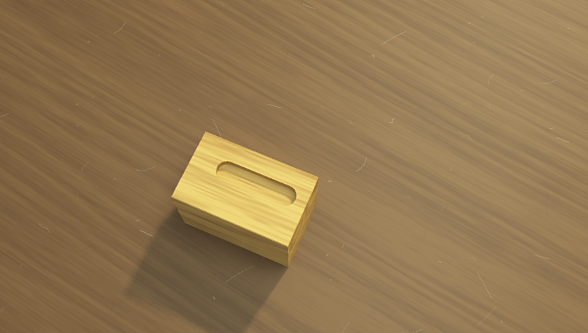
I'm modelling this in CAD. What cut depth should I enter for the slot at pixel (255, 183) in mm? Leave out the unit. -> 5
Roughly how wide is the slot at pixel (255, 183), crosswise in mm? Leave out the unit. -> 12
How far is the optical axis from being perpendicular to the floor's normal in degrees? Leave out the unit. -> 69
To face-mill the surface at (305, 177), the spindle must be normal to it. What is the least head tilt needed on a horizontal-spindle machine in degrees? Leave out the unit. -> 90
